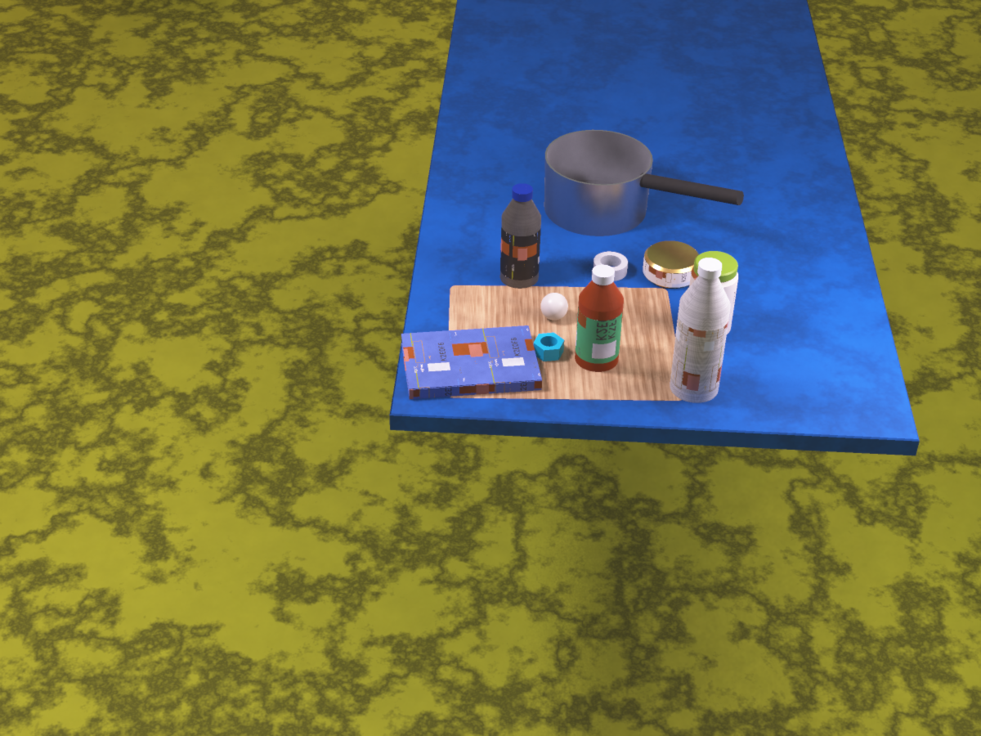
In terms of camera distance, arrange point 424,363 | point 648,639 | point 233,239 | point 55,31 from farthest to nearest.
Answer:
point 55,31 → point 233,239 → point 648,639 → point 424,363

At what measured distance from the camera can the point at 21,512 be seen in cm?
291.1

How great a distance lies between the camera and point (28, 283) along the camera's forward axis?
3498 millimetres

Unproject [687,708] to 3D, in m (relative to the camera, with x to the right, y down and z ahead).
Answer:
(0.335, 0.578, 2.571)

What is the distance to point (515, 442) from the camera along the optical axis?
10.162 ft

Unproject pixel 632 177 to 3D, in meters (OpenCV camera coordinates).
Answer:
(0.231, -0.311, 2.469)

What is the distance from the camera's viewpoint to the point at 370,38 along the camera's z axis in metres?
4.501

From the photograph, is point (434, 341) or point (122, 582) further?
point (122, 582)

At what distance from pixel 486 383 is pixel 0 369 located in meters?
1.584

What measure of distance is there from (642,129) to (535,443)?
0.746 metres

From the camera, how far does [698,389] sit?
205.1 centimetres

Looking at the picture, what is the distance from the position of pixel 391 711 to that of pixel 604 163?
3.227 ft

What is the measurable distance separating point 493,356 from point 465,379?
2.46 inches

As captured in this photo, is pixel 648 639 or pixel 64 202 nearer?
pixel 648 639

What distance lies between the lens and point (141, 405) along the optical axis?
3.166 meters

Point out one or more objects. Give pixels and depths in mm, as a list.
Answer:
- bottle (599,322): 2060 mm

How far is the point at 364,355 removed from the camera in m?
3.312

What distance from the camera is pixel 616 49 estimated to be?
2.885 m
